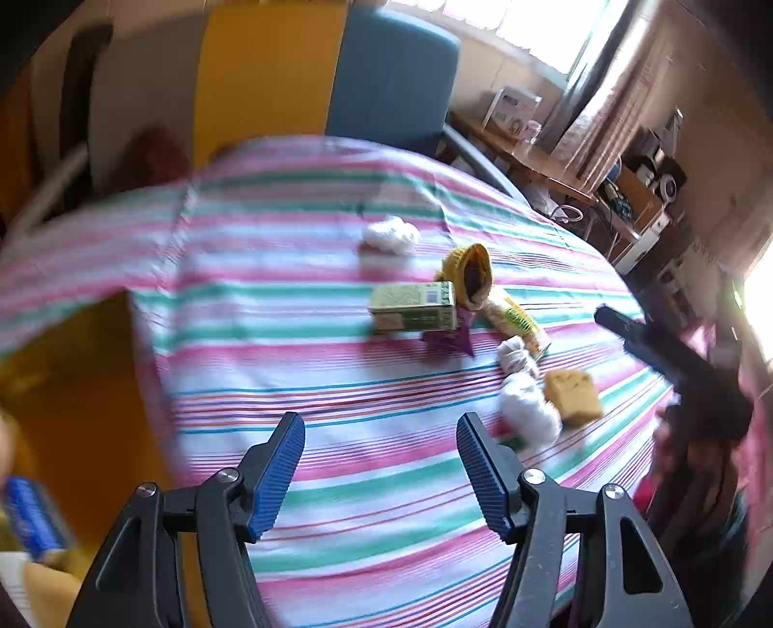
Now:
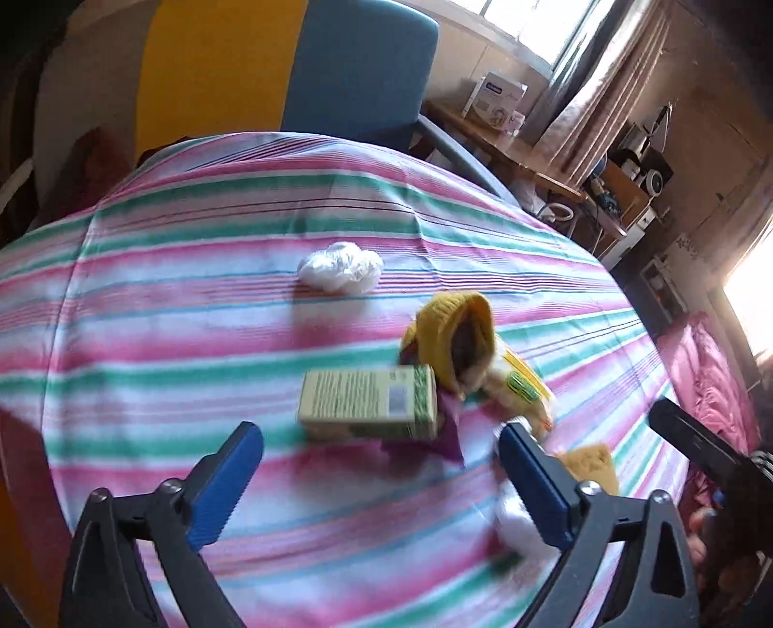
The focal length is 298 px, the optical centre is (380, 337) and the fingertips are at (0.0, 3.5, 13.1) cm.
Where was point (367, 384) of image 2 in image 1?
[413, 289]
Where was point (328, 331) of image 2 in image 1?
[384, 273]
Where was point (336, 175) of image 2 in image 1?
[384, 174]
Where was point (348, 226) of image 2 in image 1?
[394, 210]
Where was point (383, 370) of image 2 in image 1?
[423, 283]
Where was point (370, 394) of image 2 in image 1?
[415, 295]
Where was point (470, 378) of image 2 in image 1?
[478, 299]
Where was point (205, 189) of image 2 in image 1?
[286, 177]
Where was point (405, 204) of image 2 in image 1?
[434, 198]
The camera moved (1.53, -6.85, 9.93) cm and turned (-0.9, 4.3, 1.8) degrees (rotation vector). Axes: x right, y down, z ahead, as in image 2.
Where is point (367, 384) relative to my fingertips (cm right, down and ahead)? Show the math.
Match in image 1: (413, 289)
Lens distortion: small
Corrected for the turn = (413, 289) rotated by (0.9, -4.3, -1.8) degrees = (389, 284)
Disparity in y = 284 - 384 = -100 px
Pixels from centre = 284 - 337 = -53 px
Depth = (focal length * move down - pixels from centre * move ahead) / disparity = (298 * (-6.85) - (-53) * 9.93) / (-100) = (-2041.3 - (-526.29)) / (-100) = -1515.01 / (-100) = 15.2 cm
Right of the camera = (x - centre x) * depth / focal length = (367 - 380) * 15.2 / 298 = -0.7 cm
Down from the camera = (y - centre y) * depth / focal length = (384 - 337) * 15.2 / 298 = 2.4 cm
From the fingertips = (right, down, depth) - fingertips = (-0.7, 2.4, 15.2) - (0.0, 3.5, 13.1) = (-0.7, -1.1, 2.1) cm
Between the fingers? no
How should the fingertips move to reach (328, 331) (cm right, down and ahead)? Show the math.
Match in image 1: (384, 273)
Lens distortion: small
Corrected for the turn = (384, 273) rotated by (0.9, -4.3, -1.8) degrees = (359, 268)
Disparity in y = 268 - 331 = -63 px
Pixels from centre = 268 - 337 = -69 px
Depth = (focal length * move down - pixels from centre * move ahead) / disparity = (298 * (-6.85) - (-69) * 9.93) / (-63) = (-2041.3 - (-685.17)) / (-63) = -1356.13 / (-63) = 21.5 cm
Right of the camera = (x - centre x) * depth / focal length = (328 - 380) * 21.5 / 298 = -3.8 cm
Down from the camera = (y - centre y) * depth / focal length = (331 - 337) * 21.5 / 298 = -0.4 cm
From the fingertips = (right, down, depth) - fingertips = (-3.8, -0.4, 21.5) - (0.0, 3.5, 13.1) = (-3.8, -3.9, 8.4) cm
Between the fingers? no
